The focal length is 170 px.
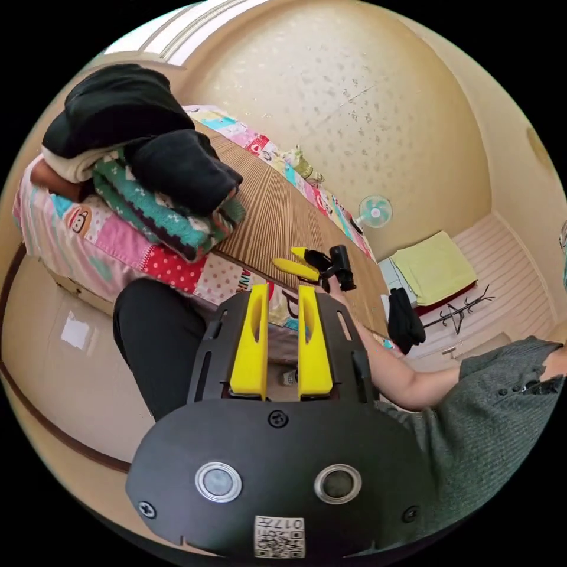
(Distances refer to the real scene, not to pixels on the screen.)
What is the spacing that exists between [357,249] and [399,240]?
1.53 metres

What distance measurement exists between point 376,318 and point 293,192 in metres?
0.89

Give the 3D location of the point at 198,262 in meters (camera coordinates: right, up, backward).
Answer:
(-0.179, 0.055, -0.314)

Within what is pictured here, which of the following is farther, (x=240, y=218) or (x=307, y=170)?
(x=307, y=170)

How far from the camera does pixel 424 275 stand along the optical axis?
189.1 cm

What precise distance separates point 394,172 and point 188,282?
7.441ft

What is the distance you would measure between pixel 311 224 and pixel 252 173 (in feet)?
1.31

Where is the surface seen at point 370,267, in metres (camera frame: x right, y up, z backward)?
(0.728, 0.181, -1.303)

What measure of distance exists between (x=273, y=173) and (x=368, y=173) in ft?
4.44

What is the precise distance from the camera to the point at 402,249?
226.7 centimetres

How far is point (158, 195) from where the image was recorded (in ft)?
0.64

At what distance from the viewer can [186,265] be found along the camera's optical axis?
29.5cm

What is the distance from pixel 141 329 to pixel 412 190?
8.602 feet

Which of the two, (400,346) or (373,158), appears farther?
(373,158)

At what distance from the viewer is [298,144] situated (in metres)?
1.23

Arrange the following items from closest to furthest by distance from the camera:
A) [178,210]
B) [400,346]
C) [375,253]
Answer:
[178,210], [400,346], [375,253]

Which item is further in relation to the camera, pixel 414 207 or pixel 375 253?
pixel 375 253

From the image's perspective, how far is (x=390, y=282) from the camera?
2.25 metres

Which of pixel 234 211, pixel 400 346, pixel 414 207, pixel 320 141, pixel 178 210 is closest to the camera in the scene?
pixel 178 210

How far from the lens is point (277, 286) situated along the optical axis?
439mm

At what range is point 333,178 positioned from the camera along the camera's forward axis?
1.59m

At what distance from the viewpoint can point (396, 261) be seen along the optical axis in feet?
7.43

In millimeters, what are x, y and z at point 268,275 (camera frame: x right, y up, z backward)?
(-43, 36, -432)
